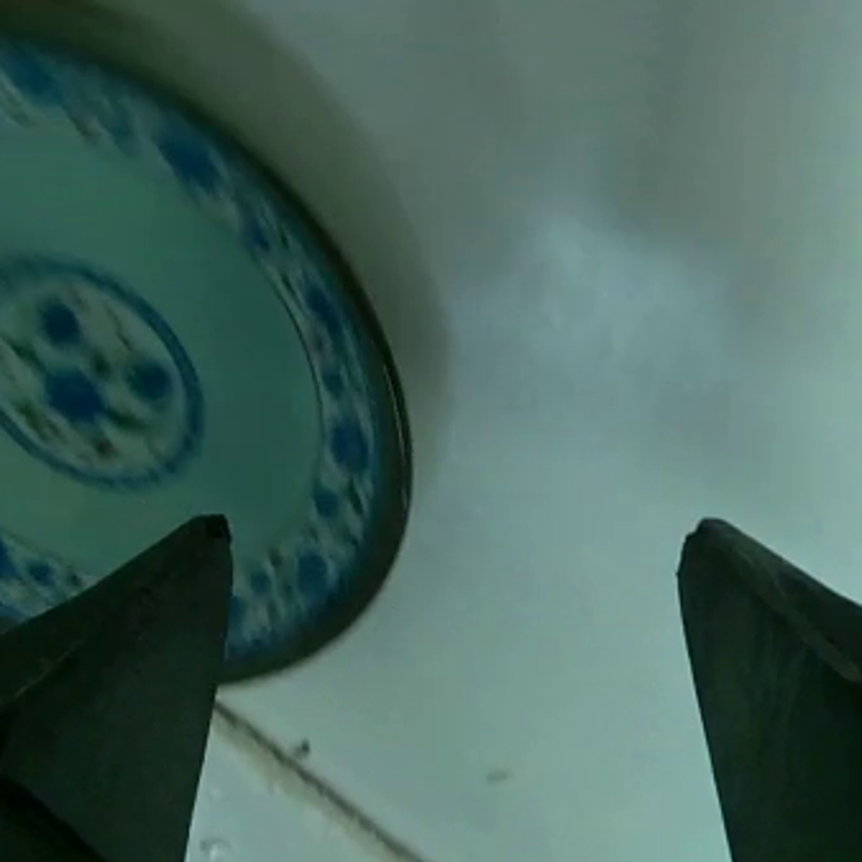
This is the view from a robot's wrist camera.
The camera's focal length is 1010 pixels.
Sliding the camera sideways to centre the blue plate at x=47, y=344, which way should it move, right or left? -> Left
Would the NumPy slice img[:, img.shape[1] // 2:] include the part of the blue plate at x=47, y=344? -> No
